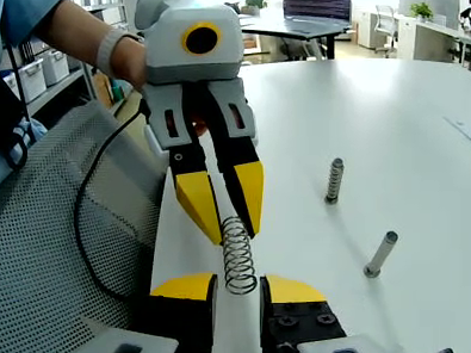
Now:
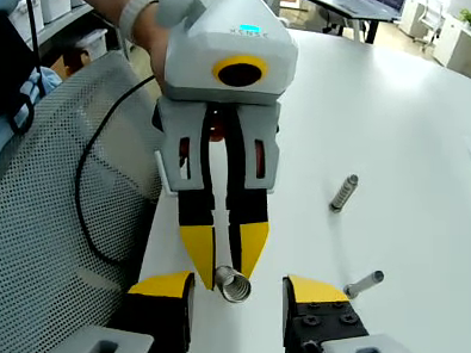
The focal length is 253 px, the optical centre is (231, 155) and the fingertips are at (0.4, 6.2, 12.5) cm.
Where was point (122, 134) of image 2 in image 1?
[112, 175]
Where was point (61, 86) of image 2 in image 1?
[50, 132]
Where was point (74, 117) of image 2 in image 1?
[65, 163]
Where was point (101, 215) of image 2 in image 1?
[103, 252]
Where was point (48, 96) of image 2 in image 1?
[39, 141]
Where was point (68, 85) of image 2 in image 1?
[56, 130]
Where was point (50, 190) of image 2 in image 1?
[48, 225]
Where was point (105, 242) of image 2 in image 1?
[109, 278]
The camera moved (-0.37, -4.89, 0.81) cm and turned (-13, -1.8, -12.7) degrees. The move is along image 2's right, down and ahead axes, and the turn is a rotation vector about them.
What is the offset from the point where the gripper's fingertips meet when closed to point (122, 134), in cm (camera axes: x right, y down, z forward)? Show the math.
In image 1: (112, 175)
Lens distortion: large, but it has little effect on this depth
Corrected for the turn = (112, 175) rotated by (13, 1.8, 12.7) degrees = (124, 92)
Disparity in y = 92 − 134 = -42 px
Pixels from centre = 92 − 155 = -63 px
Depth = (focal length × move down − pixels from centre × move ahead) / disparity = (253 × (-4.89) − (-63) × 0.81) / (-42) = (-1237.17 − (-51.03)) / (-42) = -1186.14 / (-42) = 28.2 cm
Right of the camera ≈ -13.2 cm
Down from the camera ≈ -2.5 cm
Offset = (right, down, depth) − fingertips = (-13.2, -2.5, 28.2) − (0.4, 6.2, 12.5) = (-13.6, -8.7, 15.7) cm
Is that point where the fingertips would close? no
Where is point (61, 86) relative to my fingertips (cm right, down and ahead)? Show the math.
In image 1: (50, 132)
Lens distortion: large, but it has little effect on this depth
Corrected for the turn = (50, 132) rotated by (13, 1.8, 12.7) degrees = (67, 32)
Disparity in y = 32 − 86 = -54 px
Pixels from centre = 32 − 155 = -123 px
Depth = (focal length × move down − pixels from centre × move ahead) / disparity = (253 × (-4.89) − (-123) × 0.81) / (-54) = (-1237.17 − (-99.63)) / (-54) = -1137.54 / (-54) = 21.1 cm
Right of the camera ≈ -17.6 cm
Down from the camera ≈ -7.1 cm
Offset = (right, down, depth) − fingertips = (-17.6, -7.1, 21.1) − (0.4, 6.2, 12.5) = (-18.0, -13.3, 8.6) cm
Is that point where the fingertips would close? no
